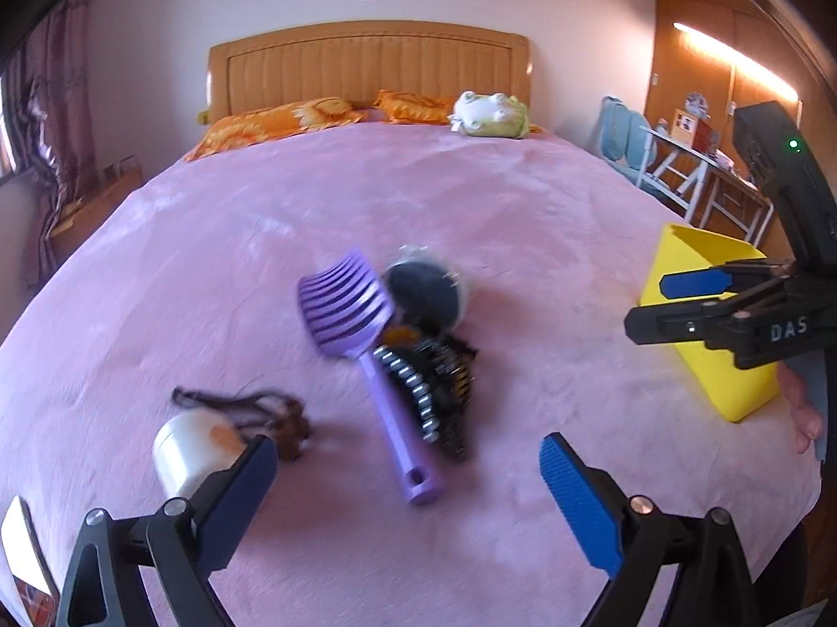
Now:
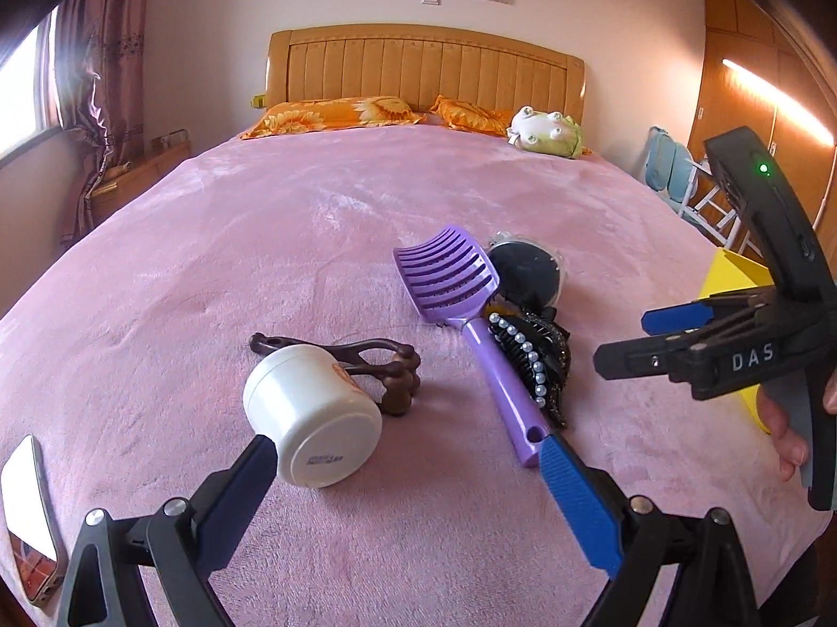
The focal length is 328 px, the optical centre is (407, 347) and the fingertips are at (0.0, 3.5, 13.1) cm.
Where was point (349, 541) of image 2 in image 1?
[248, 578]
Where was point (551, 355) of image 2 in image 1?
[443, 384]
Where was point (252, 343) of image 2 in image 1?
[173, 397]
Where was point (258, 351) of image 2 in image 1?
[180, 403]
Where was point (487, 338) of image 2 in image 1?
[380, 370]
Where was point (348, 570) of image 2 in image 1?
[248, 602]
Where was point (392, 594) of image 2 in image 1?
[285, 623]
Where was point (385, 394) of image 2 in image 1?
[277, 442]
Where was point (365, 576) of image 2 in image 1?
[262, 607]
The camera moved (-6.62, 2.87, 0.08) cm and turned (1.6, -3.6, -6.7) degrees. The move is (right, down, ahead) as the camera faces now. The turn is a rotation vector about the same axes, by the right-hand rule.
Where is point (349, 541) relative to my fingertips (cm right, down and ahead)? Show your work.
Same point in image 1: (248, 578)
Lens distortion: too large to triangulate
Estimated depth ~ 13.5 cm
Right of the camera ~ -2.8 cm
Down from the camera ~ 9.3 cm
From the fingertips = (right, down, depth) - fingertips = (-2.8, 9.3, 13.5) - (0.0, 3.5, 13.1) = (-2.8, 5.8, 0.4) cm
Is that point where the fingertips would close? no
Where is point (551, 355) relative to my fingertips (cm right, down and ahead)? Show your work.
Same point in image 1: (443, 384)
Lens distortion: too large to triangulate
Estimated depth ~ 20.8 cm
Right of the camera ~ 9.8 cm
Down from the camera ~ 0.5 cm
From the fingertips = (right, down, depth) - fingertips = (9.8, 0.5, 20.8) - (0.0, 3.5, 13.1) = (9.8, -3.0, 7.7) cm
Is that point where the fingertips would close? no
